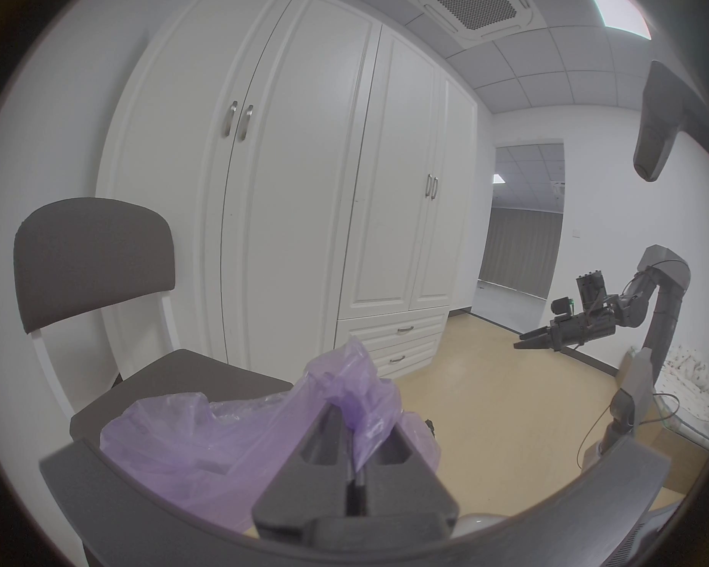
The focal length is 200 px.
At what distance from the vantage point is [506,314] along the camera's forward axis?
2.861 m

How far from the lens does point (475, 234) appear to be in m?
2.227

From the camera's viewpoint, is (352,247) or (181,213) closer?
(181,213)

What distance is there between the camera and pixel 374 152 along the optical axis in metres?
0.639

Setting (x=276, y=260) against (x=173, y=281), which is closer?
(x=173, y=281)

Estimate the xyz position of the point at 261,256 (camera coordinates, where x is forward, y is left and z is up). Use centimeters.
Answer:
(54.6, 27.3, 7.9)

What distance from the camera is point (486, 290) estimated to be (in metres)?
4.963

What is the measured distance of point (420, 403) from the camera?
902mm

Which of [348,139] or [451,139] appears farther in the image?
[451,139]

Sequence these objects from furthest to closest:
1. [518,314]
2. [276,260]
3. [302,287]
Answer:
[518,314]
[302,287]
[276,260]

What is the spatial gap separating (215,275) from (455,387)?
1.317 metres

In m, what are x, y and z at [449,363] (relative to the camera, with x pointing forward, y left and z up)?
(1.296, -0.692, -0.584)

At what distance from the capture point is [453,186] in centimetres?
91.3

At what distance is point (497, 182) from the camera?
3954mm

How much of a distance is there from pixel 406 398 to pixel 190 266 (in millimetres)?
1089

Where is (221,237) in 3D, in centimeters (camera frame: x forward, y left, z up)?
(47.4, 36.3, 12.8)

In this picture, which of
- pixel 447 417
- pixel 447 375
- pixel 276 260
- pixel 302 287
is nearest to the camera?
pixel 276 260

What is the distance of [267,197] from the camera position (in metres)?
0.510

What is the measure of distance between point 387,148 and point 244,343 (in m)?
0.863

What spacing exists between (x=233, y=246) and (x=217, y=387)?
362 mm

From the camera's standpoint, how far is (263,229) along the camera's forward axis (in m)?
0.530

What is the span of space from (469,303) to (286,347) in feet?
8.771

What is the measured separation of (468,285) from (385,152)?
2.292m
